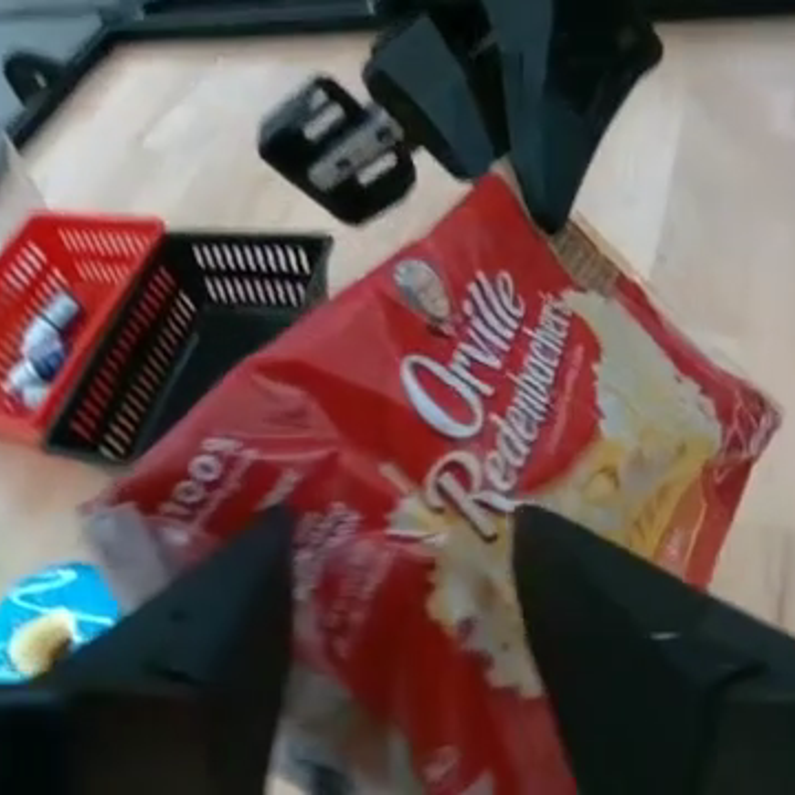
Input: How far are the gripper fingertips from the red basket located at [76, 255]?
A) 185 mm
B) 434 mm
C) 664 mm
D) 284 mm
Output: B)
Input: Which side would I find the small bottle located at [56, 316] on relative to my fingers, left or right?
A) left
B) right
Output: A)
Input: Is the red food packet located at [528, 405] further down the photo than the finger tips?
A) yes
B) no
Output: B)
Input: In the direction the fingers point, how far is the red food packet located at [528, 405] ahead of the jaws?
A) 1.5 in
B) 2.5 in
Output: A)
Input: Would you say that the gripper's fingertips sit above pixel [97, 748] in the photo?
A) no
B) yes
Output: B)
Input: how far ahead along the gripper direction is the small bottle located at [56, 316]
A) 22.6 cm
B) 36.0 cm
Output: B)
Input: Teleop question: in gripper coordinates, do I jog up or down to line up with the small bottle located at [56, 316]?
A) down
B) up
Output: A)
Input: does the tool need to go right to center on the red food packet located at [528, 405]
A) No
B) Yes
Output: B)
